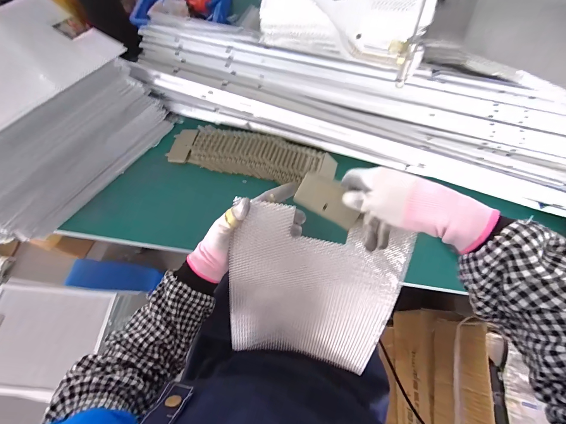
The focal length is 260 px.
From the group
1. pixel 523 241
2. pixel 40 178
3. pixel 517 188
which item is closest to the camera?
pixel 523 241

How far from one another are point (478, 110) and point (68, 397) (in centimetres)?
75.2

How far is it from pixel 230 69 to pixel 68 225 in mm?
472

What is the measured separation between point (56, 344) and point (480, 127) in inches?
49.16

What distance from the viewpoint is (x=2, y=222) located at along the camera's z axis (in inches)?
17.62

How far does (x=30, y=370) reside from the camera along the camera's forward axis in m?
0.769

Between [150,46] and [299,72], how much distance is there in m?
0.332

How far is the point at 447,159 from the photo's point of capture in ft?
1.660

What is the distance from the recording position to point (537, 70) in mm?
470

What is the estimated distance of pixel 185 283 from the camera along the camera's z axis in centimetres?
39.8

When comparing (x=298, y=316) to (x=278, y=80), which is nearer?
(x=298, y=316)

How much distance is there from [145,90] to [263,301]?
0.468 meters

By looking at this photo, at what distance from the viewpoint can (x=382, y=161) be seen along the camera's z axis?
0.540m

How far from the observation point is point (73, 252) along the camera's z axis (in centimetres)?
132.3

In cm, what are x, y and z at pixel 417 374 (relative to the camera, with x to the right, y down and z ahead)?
(37.0, 44.8, 71.8)

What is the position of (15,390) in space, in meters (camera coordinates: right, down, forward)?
(-0.749, 0.502, 0.733)

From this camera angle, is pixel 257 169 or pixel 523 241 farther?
pixel 257 169

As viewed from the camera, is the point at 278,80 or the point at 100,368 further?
the point at 278,80

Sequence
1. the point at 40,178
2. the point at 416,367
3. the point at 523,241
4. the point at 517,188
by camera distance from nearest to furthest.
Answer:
the point at 523,241
the point at 40,178
the point at 517,188
the point at 416,367

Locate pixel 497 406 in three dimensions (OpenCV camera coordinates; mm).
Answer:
(424, 385, 517)

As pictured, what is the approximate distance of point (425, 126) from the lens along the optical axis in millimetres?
507

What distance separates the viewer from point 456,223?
0.802 ft

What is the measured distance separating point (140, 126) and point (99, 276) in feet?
3.503
